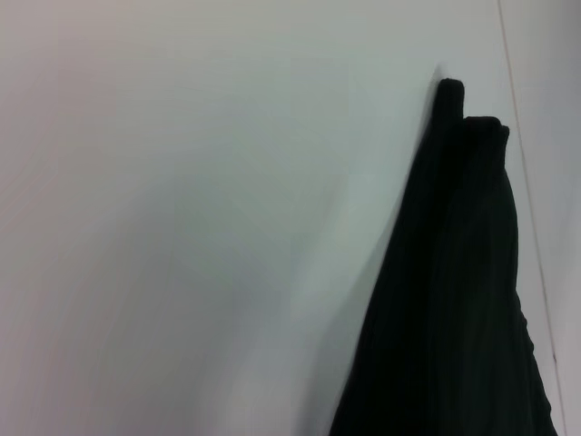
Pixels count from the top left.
Which is the closer of the two, the spot at (560, 164) or the spot at (225, 176)? Answer: Weighing the spot at (560, 164) against the spot at (225, 176) for camera distance, the nearer is the spot at (225, 176).
What's the distance from my viewpoint to the spot at (202, 91)? Answer: The spot at (202, 91) sits 14.9 centimetres from the camera.
does the spot at (522, 87) sit further than 30 centimetres away from the lens Answer: Yep.
In this picture, how far from the camera is the spot at (438, 79)? Answer: In camera coordinates, the spot at (438, 79) has a depth of 28.2 centimetres.
